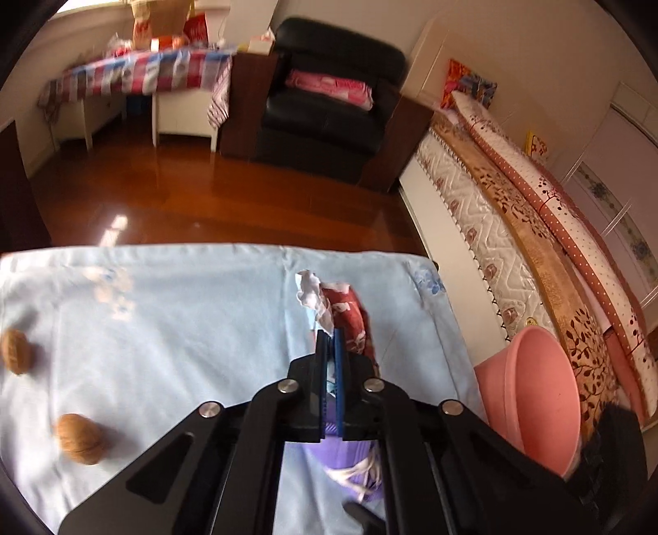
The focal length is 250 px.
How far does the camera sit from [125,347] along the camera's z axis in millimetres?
134

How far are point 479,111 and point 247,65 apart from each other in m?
1.250

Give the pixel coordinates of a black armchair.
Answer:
[329, 102]

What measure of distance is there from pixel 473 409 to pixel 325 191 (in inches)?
43.70

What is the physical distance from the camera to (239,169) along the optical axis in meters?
1.073

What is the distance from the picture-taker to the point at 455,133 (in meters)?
0.981

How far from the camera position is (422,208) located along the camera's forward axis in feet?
3.463

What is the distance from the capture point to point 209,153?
1083 millimetres

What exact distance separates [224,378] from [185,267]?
0.090 m

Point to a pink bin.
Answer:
(535, 390)

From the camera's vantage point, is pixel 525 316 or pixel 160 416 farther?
pixel 525 316

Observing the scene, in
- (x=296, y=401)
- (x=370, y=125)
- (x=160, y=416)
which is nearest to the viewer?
(x=296, y=401)

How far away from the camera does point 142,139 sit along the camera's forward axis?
1.003m

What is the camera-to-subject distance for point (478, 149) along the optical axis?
0.944 m

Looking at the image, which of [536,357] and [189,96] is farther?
[189,96]

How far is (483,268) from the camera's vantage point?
0.698m

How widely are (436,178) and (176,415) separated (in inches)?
44.23

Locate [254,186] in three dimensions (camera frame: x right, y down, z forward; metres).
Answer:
(-0.330, -0.372, 1.035)

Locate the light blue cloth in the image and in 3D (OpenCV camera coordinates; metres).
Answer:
(185, 329), at (-0.106, 0.043, 0.161)

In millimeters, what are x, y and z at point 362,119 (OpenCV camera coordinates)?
(152, -700, 1016)
